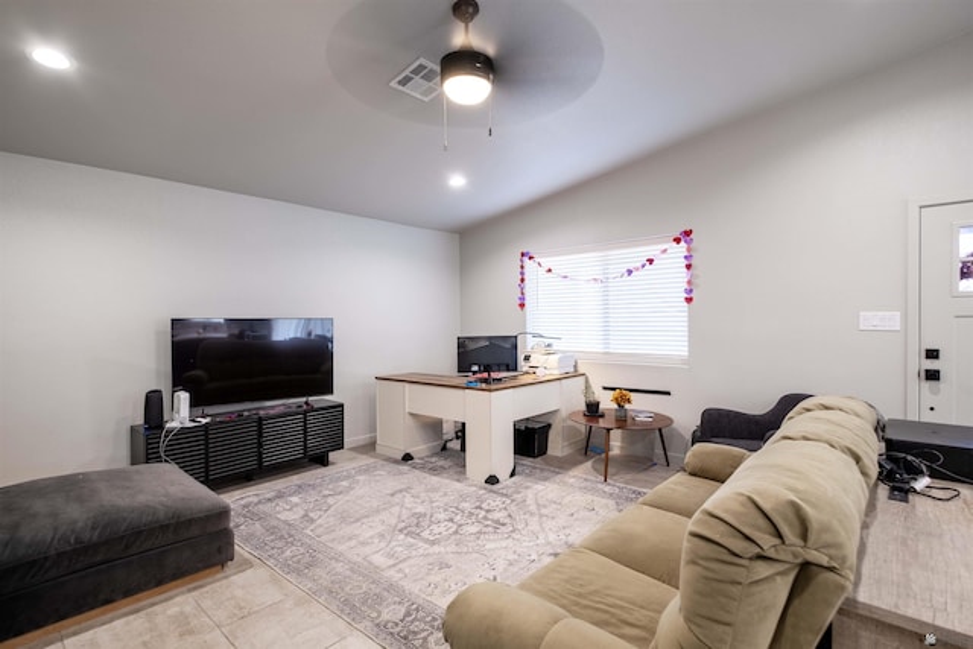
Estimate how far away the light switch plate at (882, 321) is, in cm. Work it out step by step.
Opposite edges: (858, 321), (901, 321)
True span ≈ 30.6 cm
Span in pixels = 901 - 858 = 43 px
Focal length ≈ 470 px
Depth = focal length · true span / span in pixels = 470 · 30.6 / 43 = 334.5 cm
